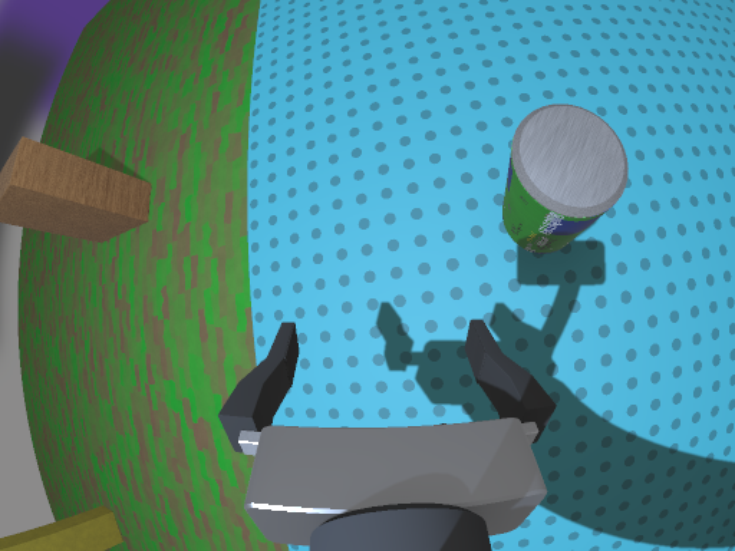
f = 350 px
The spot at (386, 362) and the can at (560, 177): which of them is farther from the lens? the spot at (386, 362)
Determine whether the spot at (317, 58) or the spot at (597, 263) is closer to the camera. the spot at (597, 263)
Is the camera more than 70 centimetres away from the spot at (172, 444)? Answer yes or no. yes
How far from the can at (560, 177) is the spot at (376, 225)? 18 centimetres
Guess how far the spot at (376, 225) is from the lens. 31 centimetres
